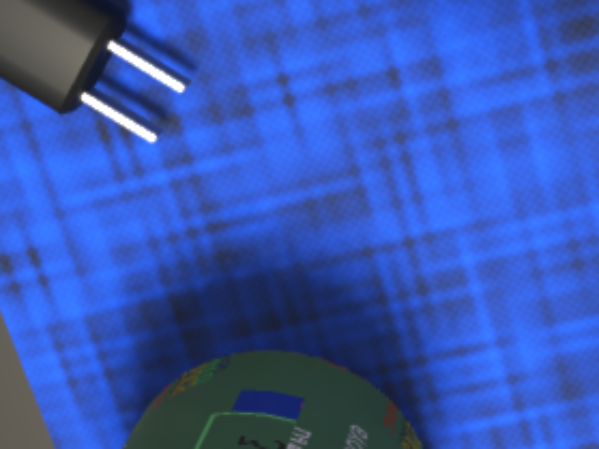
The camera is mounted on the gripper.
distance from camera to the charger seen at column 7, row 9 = 27.4 centimeters
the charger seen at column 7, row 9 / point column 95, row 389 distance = 9.3 centimeters
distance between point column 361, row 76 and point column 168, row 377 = 8.5 centimeters
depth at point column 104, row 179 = 30.0 centimeters
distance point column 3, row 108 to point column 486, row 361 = 12.2 centimeters
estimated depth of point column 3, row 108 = 29.9 centimeters
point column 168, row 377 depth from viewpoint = 31.3 centimeters
